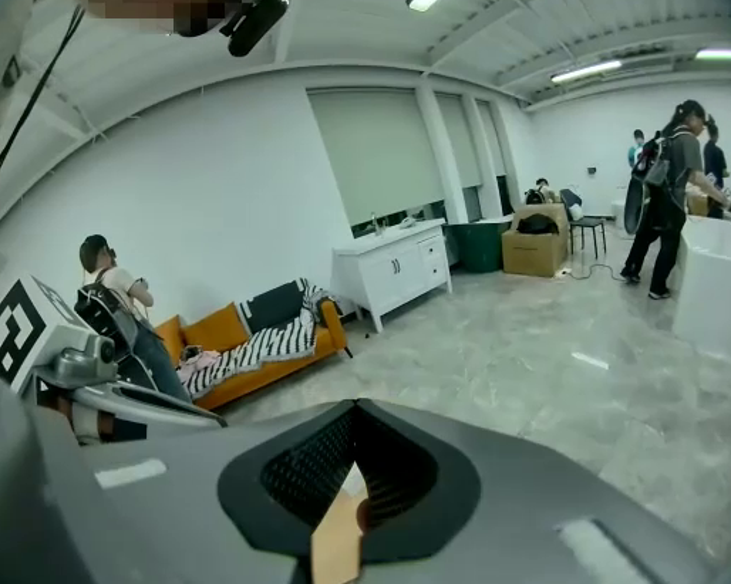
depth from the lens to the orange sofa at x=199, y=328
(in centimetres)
152.8 cm
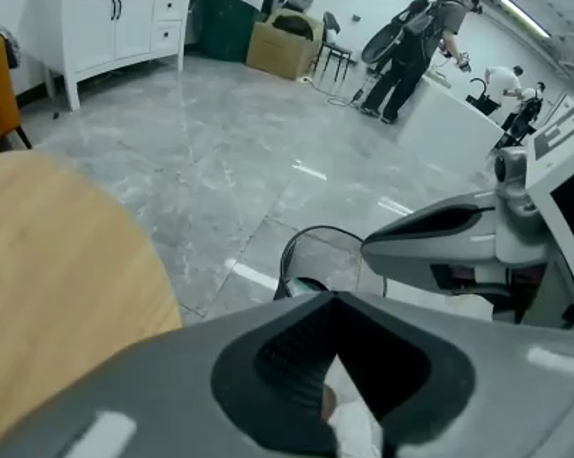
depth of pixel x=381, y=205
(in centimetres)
100.3 cm
